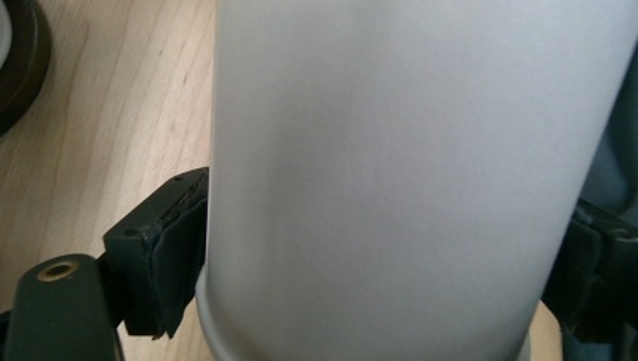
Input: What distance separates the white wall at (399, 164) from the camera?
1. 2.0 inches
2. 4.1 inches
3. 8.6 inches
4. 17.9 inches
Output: 1
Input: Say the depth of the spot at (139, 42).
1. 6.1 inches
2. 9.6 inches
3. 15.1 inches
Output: 1
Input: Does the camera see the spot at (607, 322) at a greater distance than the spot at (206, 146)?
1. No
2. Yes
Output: 1
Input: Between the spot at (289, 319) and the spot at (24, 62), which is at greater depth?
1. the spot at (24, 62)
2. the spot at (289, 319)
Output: 1
